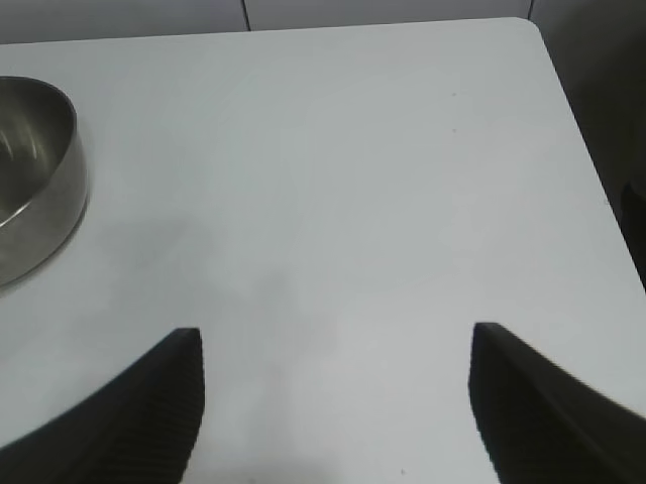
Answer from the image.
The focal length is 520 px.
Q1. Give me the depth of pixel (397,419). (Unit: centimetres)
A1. 32.2

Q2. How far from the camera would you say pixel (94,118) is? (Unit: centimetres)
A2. 51.8

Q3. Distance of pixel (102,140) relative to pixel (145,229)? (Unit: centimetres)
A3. 12.9

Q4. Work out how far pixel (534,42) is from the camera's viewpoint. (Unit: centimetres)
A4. 60.5

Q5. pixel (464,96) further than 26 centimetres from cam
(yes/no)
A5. Yes

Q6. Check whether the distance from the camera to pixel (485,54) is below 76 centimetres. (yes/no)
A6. Yes

